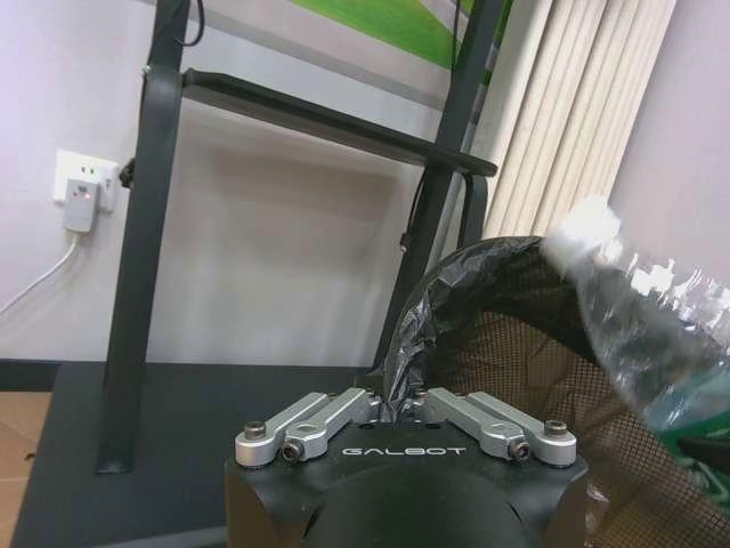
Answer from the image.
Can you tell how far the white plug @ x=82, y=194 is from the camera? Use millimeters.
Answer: 728mm
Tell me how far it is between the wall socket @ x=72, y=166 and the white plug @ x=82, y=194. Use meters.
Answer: 0.052m
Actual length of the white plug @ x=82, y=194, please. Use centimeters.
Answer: 8.3cm
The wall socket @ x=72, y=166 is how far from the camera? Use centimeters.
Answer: 73.3cm
